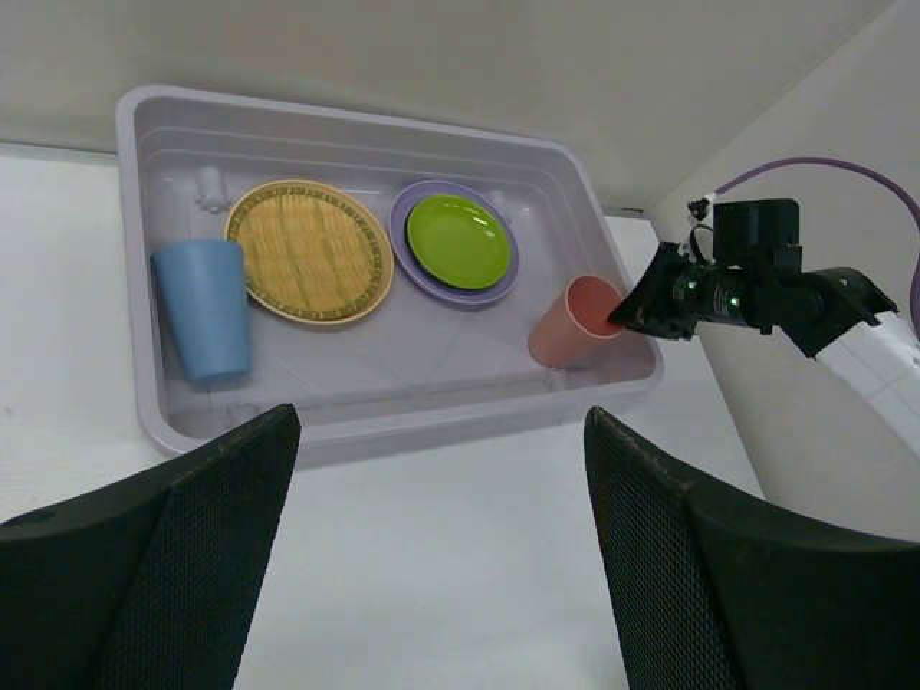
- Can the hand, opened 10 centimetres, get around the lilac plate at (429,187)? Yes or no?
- no
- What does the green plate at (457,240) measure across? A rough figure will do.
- approx. 15 centimetres
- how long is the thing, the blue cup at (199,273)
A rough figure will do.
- approx. 14 centimetres
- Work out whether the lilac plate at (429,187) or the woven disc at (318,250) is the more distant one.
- the lilac plate
